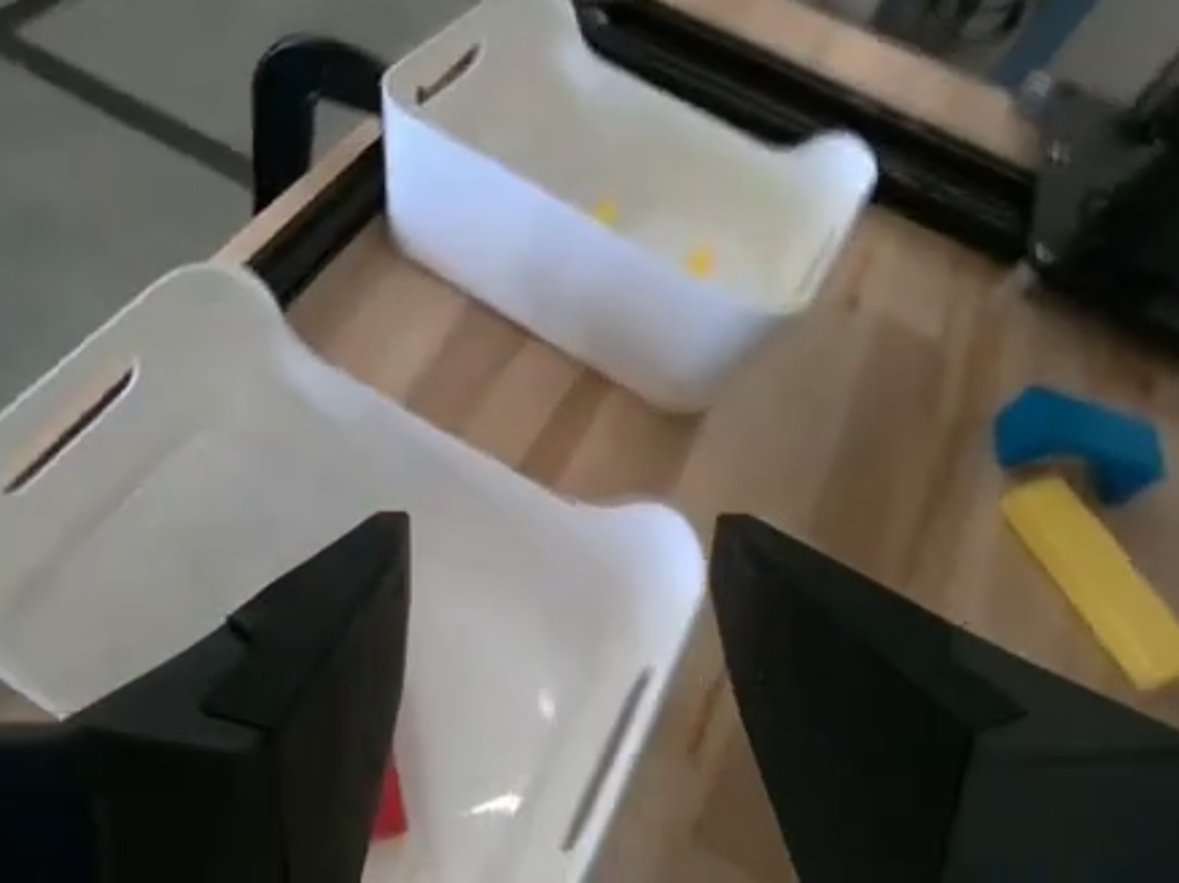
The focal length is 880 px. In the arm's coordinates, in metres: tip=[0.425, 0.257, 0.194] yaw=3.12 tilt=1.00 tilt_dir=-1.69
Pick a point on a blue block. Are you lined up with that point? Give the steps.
Blue block: pixel (1048, 426)
Going straight down, the gripper lands at: (434, 857)
Gap right in the image ≈ 0.268 m
Gap up in the image ≈ 0.180 m
Image right, in the arm's axes = (cos(yaw), sin(yaw)) = (cos(3.12), sin(3.12)) = (-1.000, 0.022)
Image up, in the arm's axes = (-sin(yaw), cos(yaw)) = (-0.022, -1.000)
Move = gap right × image right + gap up × image up = 0.268 × (-1.000, 0.022) + 0.180 × (-0.022, -1.000) = (-0.272, -0.174) m
New position = tip + move = (0.425, 0.257) + (-0.272, -0.174) = (0.153, 0.083) m
Distance to move = √((-0.272)² + (-0.174)²) = 0.323 m
Lined up (within 0.02 m)? 0.323 ≥ 0.02, so no
